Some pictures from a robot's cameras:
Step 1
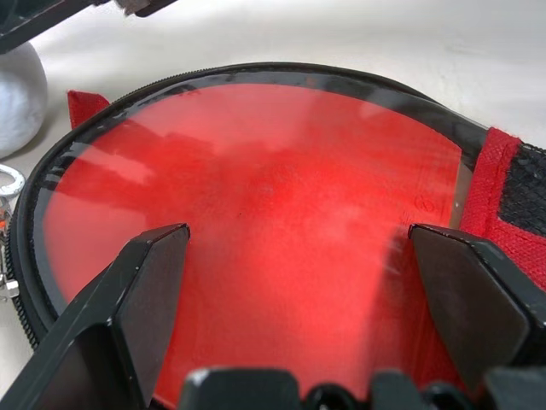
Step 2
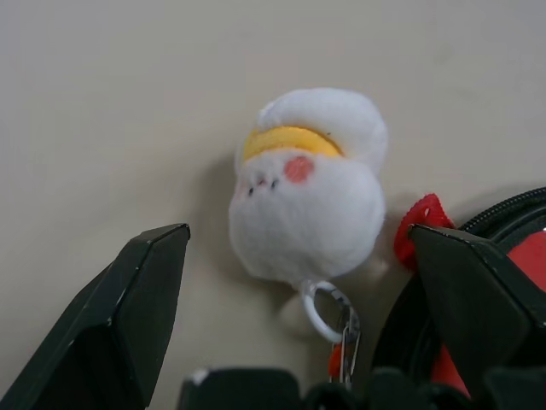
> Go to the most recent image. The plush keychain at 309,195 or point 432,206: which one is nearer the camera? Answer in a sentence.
The plush keychain at 309,195 is closer.
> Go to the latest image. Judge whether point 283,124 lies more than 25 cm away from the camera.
no
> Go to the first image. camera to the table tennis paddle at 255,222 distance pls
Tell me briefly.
About 11.5 cm from the camera.
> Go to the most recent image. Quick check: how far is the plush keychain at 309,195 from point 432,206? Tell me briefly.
roughly 5.4 cm
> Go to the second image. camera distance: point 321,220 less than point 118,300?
no
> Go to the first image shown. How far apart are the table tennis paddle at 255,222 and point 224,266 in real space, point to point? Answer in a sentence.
It comes to 1.9 cm.
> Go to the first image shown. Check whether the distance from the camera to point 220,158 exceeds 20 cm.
no
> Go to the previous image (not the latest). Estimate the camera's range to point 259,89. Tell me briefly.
Close to 15.8 cm.
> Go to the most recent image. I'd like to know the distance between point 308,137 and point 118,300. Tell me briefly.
Close to 7.0 cm.
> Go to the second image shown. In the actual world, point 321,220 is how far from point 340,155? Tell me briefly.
approx 2.4 cm
